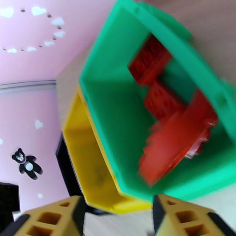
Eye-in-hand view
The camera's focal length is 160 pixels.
To aim the arm at the green bin located at (111, 117), jog it 0.3 inches to the left and 0.4 inches up.
Aligning the TCP with the blurred red lego located at (177, 143) requires a shift to the right.
Looking down the gripper's axis, the fingertips are behind the blurred red lego located at (177, 143) by 1.3 inches.
Looking down the gripper's axis, the fingertips are behind the green bin located at (111, 117) by 3.9 inches.
